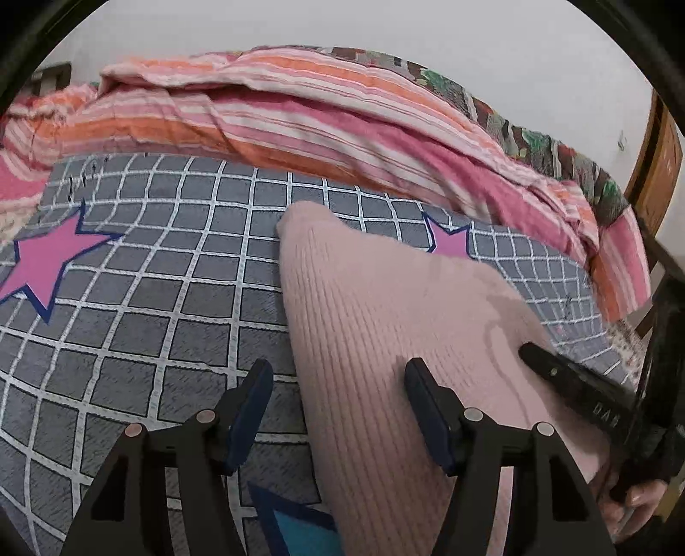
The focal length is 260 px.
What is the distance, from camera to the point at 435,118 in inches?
11.41

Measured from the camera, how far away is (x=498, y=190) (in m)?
0.337

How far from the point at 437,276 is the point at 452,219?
17.6cm

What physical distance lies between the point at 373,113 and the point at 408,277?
0.235 m

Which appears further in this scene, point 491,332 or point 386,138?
point 386,138

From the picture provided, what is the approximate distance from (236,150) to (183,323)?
0.245 meters

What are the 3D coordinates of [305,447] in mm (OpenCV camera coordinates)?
(-16, 74, 115)

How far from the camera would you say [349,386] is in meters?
0.113

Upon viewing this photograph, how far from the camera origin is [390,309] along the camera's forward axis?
0.154 meters

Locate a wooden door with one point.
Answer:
(659,171)

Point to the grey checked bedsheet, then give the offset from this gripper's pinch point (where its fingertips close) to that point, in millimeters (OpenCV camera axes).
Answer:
[150,300], offset (-132, -33, 20)

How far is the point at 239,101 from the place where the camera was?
0.254 meters

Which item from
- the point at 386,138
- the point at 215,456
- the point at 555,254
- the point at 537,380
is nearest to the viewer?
the point at 215,456

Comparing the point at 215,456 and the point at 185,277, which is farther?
the point at 185,277

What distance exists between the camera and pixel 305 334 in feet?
0.458

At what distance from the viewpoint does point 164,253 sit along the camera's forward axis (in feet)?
0.627

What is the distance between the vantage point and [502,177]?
1.106ft

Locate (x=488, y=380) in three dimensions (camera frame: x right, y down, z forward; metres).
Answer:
(0.086, 0.048, 0.129)

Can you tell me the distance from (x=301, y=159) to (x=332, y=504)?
0.343m

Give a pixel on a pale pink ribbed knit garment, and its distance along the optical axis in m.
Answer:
(385, 325), 0.142 m
